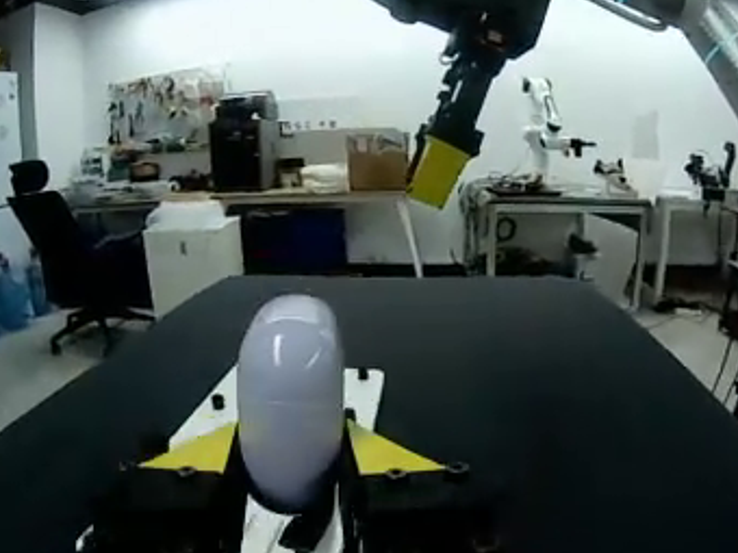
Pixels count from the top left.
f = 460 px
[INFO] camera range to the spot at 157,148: 321 cm
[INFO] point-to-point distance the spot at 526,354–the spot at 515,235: 278 cm
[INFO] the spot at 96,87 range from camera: 321 cm
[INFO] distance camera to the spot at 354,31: 295 cm
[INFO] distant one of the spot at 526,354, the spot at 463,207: The spot at 463,207
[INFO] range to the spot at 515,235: 313 cm
